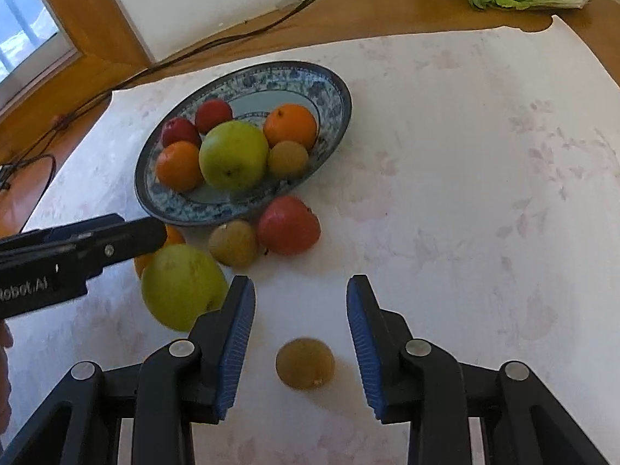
If the camera image is displayed rotated a half-turn, which side, right or left, would the yellowish fruit at (288, 158) be on relative to the green apple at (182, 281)? left
In the camera's view, should the gripper head right or left to get from the brown fruit at (303, 362) to the green apple? left
